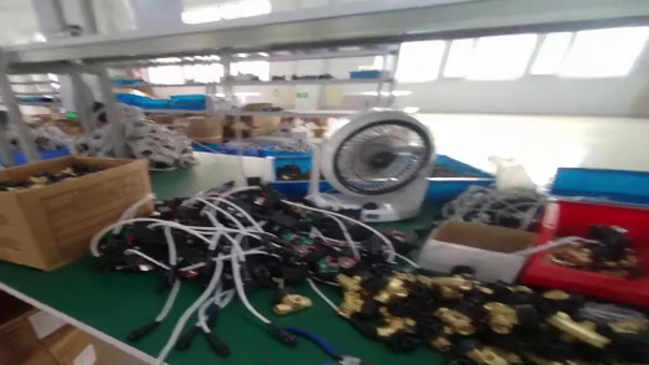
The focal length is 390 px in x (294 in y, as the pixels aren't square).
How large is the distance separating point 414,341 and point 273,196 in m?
0.399

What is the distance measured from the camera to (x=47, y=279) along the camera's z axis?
60.1 cm

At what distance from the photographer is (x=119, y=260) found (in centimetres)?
59.3

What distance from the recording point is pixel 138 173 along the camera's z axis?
792mm

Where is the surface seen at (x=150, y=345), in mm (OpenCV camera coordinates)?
(-205, 254, 397)

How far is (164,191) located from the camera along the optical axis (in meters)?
1.430

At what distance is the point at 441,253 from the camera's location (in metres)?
0.627

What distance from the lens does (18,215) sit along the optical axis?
1.755 feet

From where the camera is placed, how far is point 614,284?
0.571 m

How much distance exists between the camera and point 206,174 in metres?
1.566

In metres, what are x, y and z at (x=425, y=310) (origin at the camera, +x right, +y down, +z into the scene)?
(0.125, 0.208, 0.480)

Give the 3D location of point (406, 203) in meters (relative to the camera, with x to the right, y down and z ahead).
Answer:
(0.175, 0.071, 0.944)

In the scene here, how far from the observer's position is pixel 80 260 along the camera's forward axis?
1.945 feet
